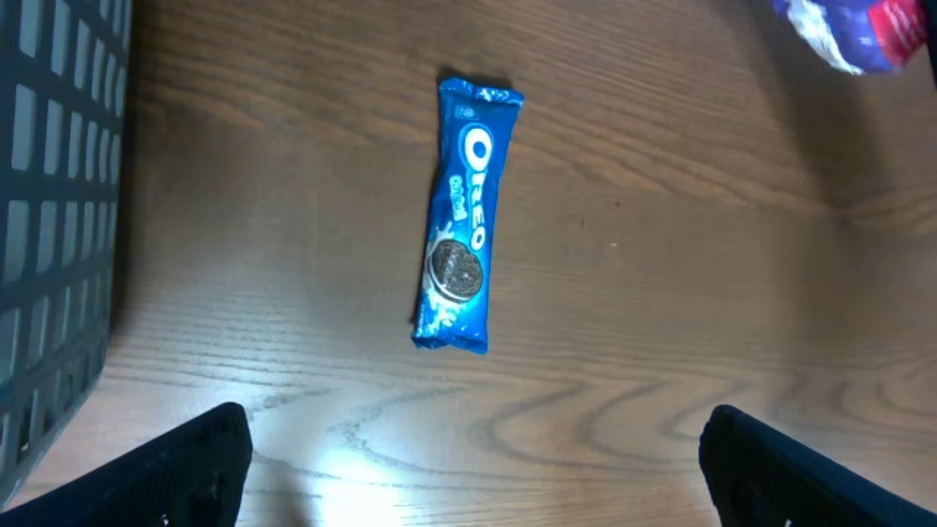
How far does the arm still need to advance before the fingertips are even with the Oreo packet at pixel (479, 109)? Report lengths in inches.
approximately 11.3 inches
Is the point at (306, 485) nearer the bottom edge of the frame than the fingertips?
yes
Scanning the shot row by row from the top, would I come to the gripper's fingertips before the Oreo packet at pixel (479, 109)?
no
